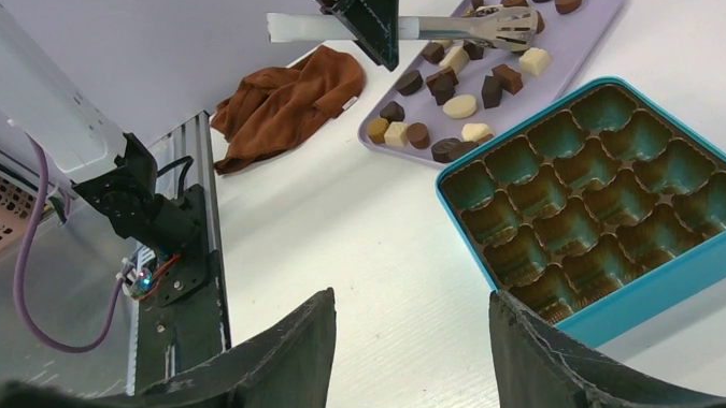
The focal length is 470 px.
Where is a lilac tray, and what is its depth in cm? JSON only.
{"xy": [571, 34], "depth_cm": 52.5}
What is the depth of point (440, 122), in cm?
53.1
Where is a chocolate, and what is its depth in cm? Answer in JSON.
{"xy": [390, 113], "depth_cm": 55.7}
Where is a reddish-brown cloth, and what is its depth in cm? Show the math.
Position in the image: (283, 102)
Edge pixels: (222, 133), (363, 71)
Apparent size = √((363 − 222)² + (133 − 71)²) = 154 px
Actual size ≈ 22.2 cm
Depth = focal length × actual size / apparent size = 470 × 22.2 / 154 = 67.8 cm
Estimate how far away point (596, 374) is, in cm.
8.0
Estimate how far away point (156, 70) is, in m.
0.750
